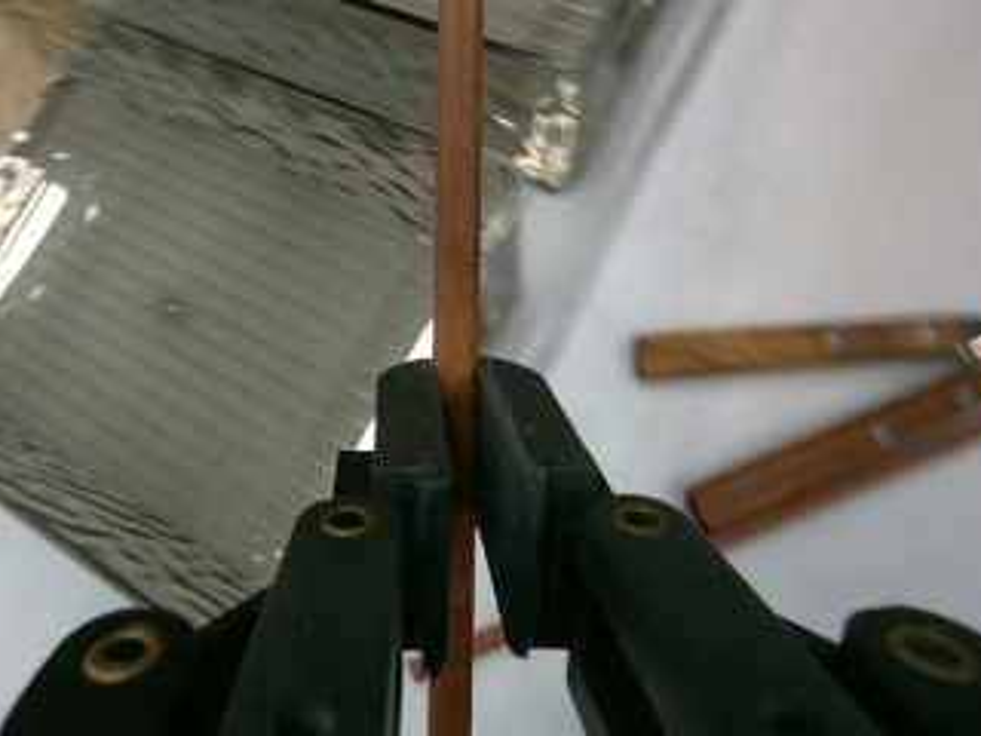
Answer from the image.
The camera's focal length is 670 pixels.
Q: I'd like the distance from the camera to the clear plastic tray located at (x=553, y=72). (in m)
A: roughly 0.192m
